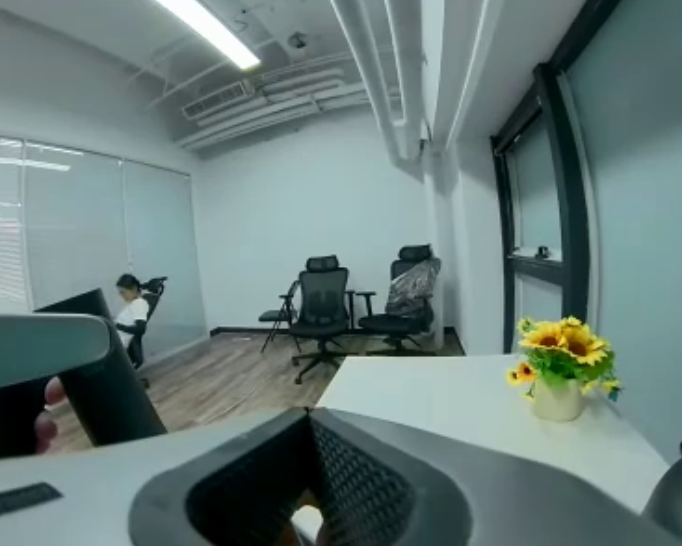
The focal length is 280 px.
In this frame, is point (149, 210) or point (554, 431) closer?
point (554, 431)

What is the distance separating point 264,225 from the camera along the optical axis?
11.455 feet

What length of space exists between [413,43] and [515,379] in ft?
4.524

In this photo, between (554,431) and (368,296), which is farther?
(368,296)

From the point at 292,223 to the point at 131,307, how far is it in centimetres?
205.0

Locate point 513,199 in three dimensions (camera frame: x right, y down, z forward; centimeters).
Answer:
(120.2, -50.3, 178.0)

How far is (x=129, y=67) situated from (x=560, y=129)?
4.227 m

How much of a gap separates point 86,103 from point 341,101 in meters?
2.782

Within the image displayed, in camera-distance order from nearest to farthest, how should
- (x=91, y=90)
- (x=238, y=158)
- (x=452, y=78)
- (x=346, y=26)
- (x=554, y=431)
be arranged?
(x=554, y=431)
(x=346, y=26)
(x=452, y=78)
(x=91, y=90)
(x=238, y=158)

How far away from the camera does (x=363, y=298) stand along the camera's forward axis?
3.338 meters

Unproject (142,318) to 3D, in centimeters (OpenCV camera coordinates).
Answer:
(-172.3, 40.3, 208.2)

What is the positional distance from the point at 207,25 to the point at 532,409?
2.629 m

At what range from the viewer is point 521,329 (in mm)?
508

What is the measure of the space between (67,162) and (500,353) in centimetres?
424.9

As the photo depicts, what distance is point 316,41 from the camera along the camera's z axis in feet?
7.894

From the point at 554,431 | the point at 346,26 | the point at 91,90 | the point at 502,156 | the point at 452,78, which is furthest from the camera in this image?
the point at 91,90

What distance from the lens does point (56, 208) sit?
1815 mm

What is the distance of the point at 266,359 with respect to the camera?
288.2 centimetres

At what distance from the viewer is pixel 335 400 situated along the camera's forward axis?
1.918 feet

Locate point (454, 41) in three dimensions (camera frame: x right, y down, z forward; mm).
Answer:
(556, -1081, 1069)

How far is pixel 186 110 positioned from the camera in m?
2.937

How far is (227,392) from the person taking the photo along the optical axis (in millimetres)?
2162

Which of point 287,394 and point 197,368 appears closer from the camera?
point 287,394
